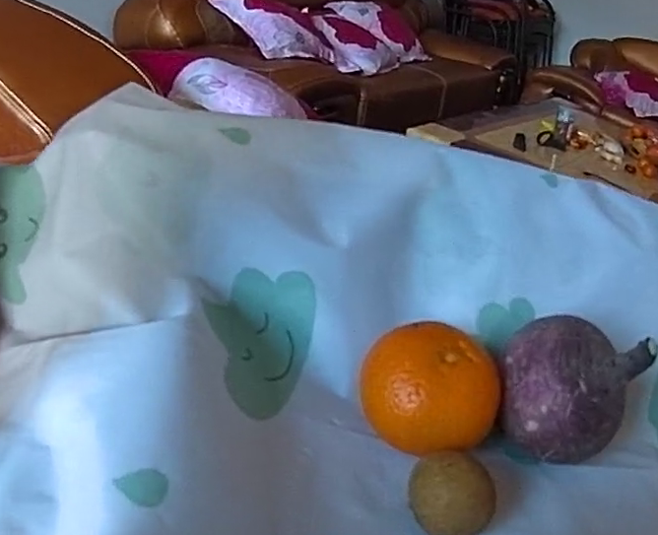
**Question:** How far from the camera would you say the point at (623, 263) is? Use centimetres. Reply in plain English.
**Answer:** The camera sees the point at (623, 263) at a depth of 24.0 cm.

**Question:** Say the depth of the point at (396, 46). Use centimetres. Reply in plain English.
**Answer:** The point at (396, 46) is at a depth of 282.0 cm.

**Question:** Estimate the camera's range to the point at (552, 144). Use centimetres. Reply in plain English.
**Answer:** The estimated depth of the point at (552, 144) from the camera is 180.1 cm.

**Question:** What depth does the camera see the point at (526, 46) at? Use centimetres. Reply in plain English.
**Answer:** In camera coordinates, the point at (526, 46) has a depth of 375.7 cm.

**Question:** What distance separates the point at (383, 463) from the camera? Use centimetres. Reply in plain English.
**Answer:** Looking through the camera, the point at (383, 463) is about 18.8 cm away.

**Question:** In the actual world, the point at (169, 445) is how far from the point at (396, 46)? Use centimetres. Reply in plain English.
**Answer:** The segment joining the point at (169, 445) and the point at (396, 46) has a length of 293.1 cm.

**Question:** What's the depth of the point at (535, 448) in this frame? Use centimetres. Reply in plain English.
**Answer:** Measured from the camera, the point at (535, 448) is 18.6 cm away.

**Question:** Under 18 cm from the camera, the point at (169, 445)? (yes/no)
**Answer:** yes

